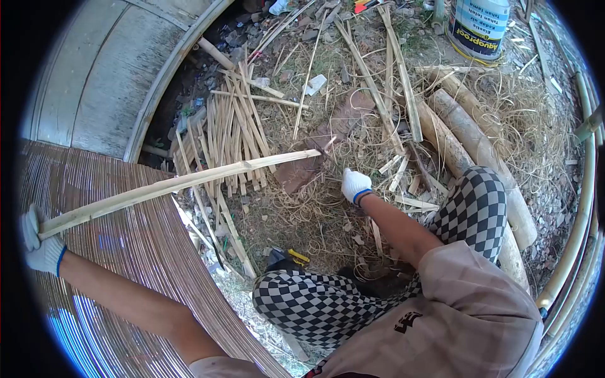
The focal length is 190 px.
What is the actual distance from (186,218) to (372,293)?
3.664 feet

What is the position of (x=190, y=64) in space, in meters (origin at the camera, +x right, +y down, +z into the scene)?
(-1.668, -1.644, 1.788)

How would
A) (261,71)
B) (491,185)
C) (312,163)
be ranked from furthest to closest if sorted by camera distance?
(261,71) → (312,163) → (491,185)

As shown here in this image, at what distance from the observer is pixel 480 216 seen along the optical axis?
0.228 m

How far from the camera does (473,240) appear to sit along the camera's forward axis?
0.790 feet

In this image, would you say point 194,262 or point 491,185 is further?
point 194,262

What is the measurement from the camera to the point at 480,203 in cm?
22.8

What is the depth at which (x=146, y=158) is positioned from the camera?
110.9 cm

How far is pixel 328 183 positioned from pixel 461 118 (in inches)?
21.64

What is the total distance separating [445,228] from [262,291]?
402 mm

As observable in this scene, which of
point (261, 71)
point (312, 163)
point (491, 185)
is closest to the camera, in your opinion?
point (491, 185)

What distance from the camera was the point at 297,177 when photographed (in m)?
0.761

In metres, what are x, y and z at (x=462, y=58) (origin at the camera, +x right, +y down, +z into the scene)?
(0.688, -0.604, 0.548)

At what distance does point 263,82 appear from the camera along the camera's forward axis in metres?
0.916

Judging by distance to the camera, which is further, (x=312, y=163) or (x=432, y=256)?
(x=312, y=163)

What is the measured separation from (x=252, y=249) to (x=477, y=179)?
881 millimetres

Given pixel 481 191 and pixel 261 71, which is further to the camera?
pixel 261 71

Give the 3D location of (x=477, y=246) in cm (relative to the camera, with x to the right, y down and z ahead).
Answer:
(28.3, 10.3, 23.6)

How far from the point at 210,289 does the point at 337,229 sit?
660 mm

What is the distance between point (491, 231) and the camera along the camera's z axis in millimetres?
216

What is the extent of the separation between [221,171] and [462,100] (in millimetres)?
788

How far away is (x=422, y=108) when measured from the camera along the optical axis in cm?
55.9

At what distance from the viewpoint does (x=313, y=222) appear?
2.443 ft
